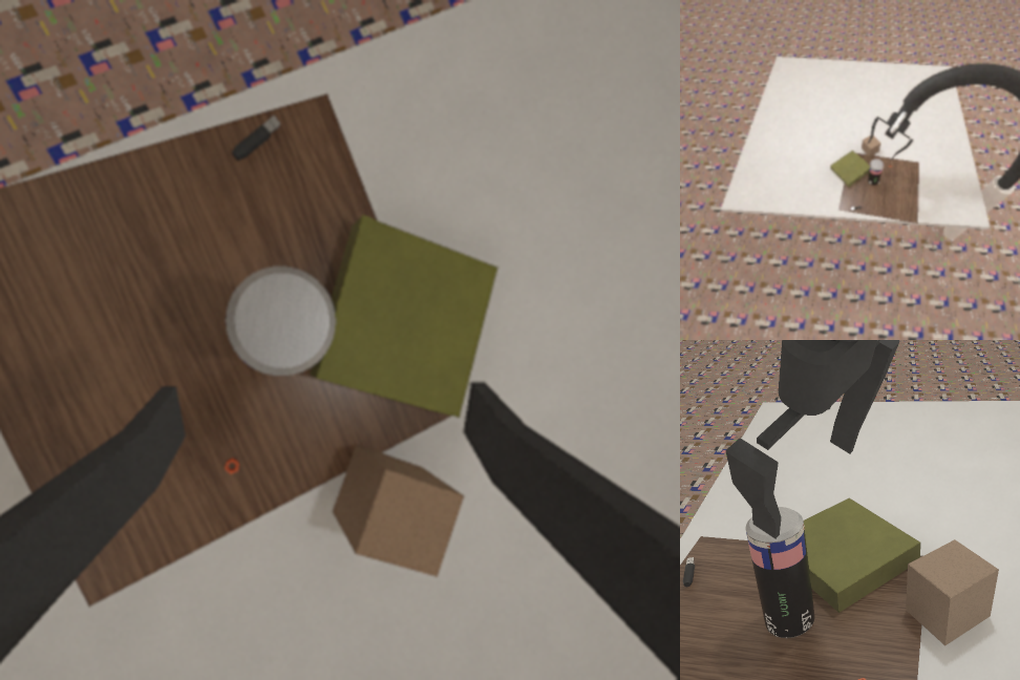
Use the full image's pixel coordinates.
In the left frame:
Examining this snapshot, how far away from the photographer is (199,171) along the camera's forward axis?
0.295m

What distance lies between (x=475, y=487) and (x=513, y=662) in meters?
0.176

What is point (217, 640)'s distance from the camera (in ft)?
0.981

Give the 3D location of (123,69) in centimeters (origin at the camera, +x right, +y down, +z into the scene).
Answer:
(-50.3, -62.6, 85.7)

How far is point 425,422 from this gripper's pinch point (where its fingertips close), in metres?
0.228

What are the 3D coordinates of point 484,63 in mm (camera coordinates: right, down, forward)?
(136, -263, 365)

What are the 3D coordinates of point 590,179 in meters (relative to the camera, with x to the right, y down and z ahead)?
(0.255, -0.164, 0.396)

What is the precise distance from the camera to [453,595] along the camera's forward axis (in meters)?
0.354

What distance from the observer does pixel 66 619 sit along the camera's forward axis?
10.68 inches

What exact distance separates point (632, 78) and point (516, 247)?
234 mm

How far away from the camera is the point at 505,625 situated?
1.207 ft

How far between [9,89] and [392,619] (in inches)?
47.07

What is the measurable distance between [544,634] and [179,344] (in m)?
0.442

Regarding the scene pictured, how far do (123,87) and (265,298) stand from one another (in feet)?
3.282

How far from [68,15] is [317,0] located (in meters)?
0.592

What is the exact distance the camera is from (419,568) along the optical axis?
0.269 meters

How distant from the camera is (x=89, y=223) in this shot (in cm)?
27.5

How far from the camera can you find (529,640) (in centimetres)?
37.5

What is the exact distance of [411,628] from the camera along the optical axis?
34.3 cm
